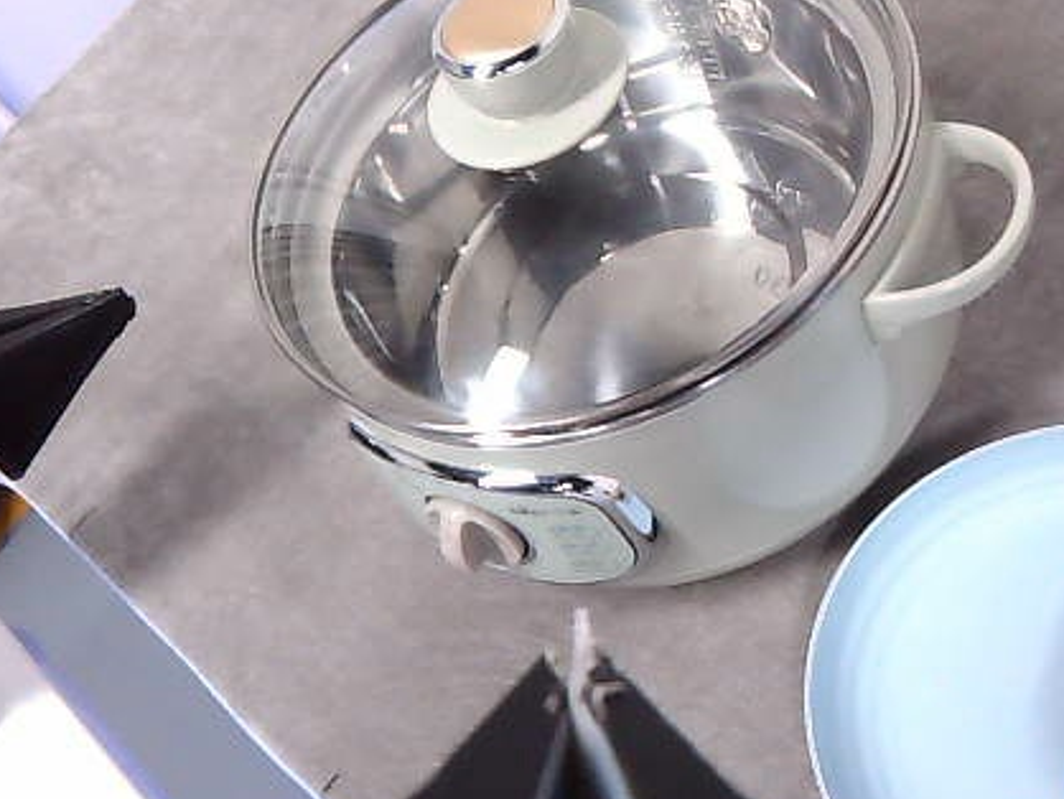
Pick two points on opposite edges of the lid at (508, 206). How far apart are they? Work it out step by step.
True size ≈ 24.2 cm
Edges: (272, 325), (896, 13)
Size in pixels = √((896 − 272)² + (325 − 13)²) = 698 px
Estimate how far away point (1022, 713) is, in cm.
38.7
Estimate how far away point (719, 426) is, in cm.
35.2
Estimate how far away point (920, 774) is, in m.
0.39
